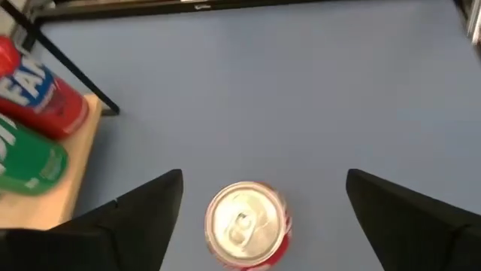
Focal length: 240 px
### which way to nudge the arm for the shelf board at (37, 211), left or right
left

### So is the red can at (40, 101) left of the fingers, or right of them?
left

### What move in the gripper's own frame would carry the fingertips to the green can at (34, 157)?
21.1 cm left / 4.2 cm down / 11.3 cm forward

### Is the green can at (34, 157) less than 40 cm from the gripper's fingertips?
yes

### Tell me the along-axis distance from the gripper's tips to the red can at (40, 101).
approx. 14.1 cm

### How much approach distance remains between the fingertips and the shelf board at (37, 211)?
approx. 12.2 cm

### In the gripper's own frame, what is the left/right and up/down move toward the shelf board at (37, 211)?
23.5 cm left / 11.1 cm down

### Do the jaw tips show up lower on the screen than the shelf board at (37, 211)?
no

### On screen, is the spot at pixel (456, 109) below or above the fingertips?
above

